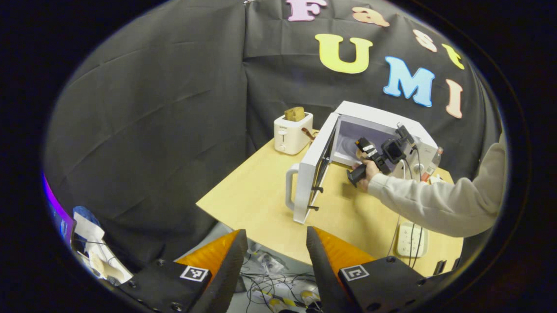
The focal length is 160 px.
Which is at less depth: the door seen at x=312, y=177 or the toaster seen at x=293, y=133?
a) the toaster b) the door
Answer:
b
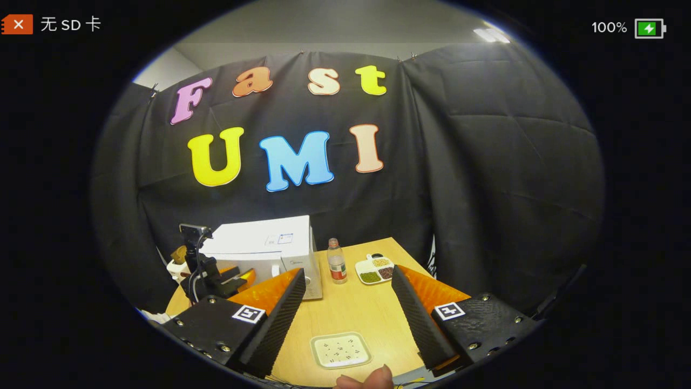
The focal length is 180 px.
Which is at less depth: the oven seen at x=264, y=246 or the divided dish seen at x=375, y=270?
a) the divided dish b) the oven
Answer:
b
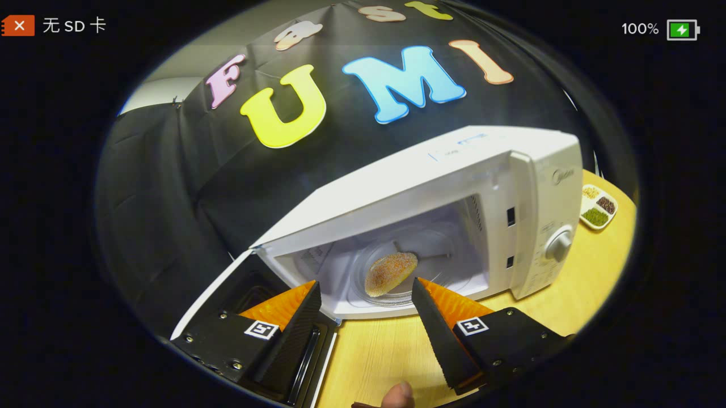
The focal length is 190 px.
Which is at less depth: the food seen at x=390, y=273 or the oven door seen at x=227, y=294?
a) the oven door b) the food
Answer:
a
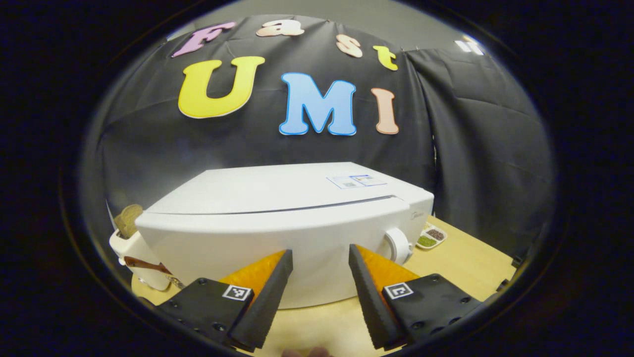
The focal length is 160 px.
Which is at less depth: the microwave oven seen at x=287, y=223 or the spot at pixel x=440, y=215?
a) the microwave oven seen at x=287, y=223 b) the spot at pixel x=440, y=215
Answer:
a
